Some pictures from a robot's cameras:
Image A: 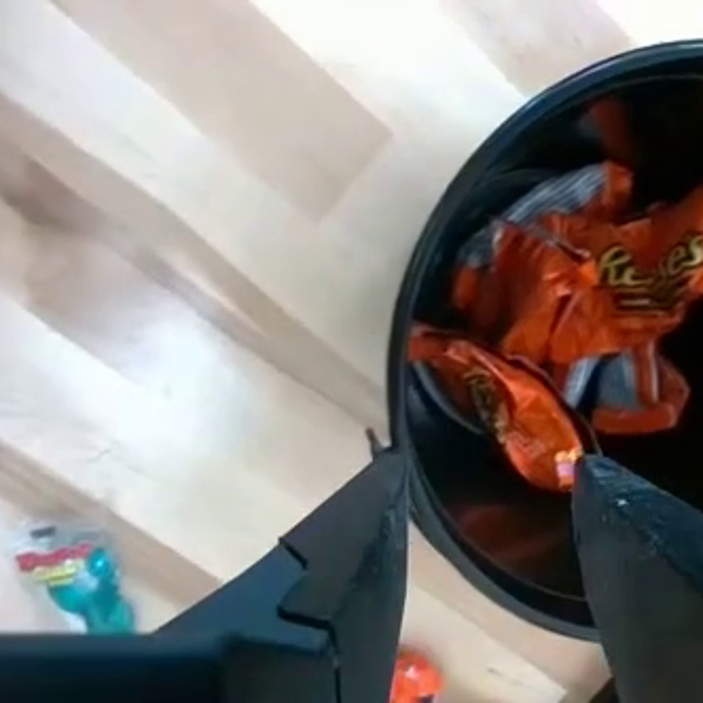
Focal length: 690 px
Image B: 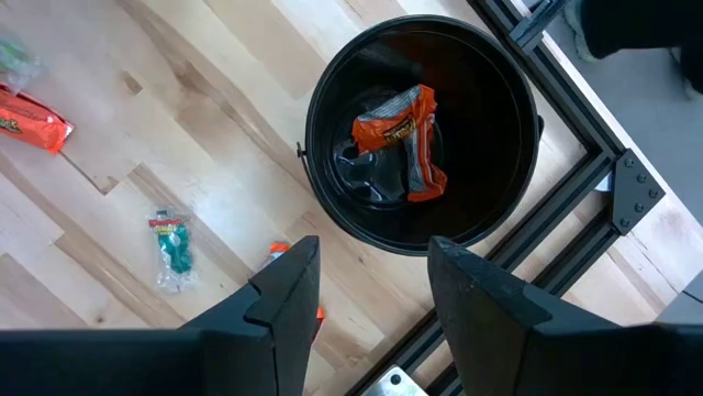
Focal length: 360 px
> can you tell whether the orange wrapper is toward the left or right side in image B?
left
